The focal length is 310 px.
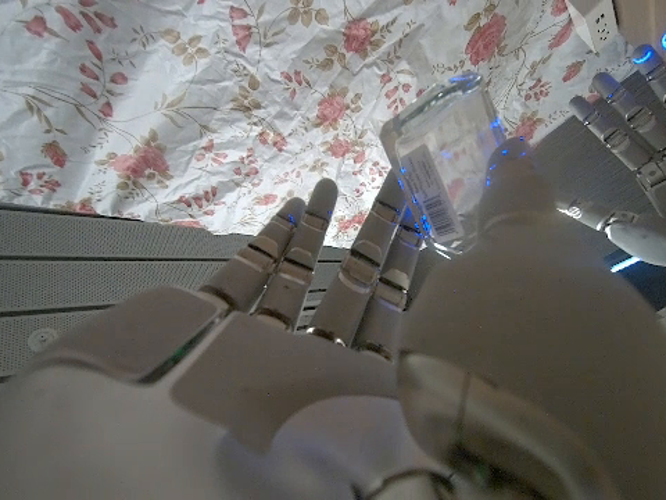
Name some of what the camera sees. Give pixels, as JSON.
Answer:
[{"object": "shaker", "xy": [444, 157]}]

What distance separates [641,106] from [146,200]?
77.0 cm

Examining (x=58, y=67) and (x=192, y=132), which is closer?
(x=58, y=67)

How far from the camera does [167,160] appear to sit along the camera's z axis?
0.594 meters

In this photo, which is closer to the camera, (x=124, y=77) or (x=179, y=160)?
(x=124, y=77)

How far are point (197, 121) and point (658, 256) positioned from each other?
2.110ft

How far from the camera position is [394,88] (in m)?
0.586

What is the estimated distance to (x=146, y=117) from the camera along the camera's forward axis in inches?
20.61

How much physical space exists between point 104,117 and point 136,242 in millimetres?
1106

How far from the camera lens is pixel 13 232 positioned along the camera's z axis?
115.4cm

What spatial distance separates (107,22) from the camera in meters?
0.412

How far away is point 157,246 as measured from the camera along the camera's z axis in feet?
4.915

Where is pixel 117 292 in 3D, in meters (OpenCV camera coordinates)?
(-0.889, 0.163, 1.299)

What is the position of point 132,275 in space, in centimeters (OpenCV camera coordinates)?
(-87.0, 10.5, 136.9)

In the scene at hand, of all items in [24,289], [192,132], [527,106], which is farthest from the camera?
[24,289]

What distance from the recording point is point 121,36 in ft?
1.387

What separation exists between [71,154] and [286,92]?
0.371 metres

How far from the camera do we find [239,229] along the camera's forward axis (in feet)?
2.749
